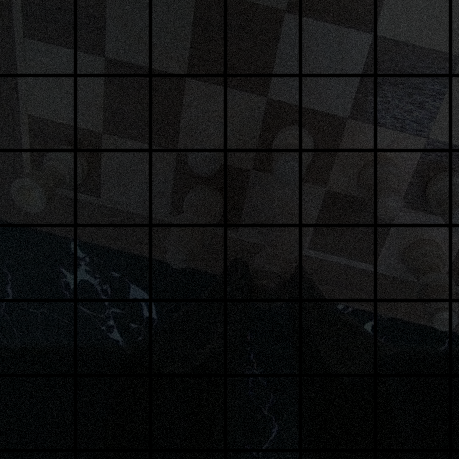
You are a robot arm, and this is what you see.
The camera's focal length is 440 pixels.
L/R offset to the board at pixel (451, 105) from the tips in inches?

right: 2.6 inches

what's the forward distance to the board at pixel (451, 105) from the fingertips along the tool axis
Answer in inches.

1.9 inches

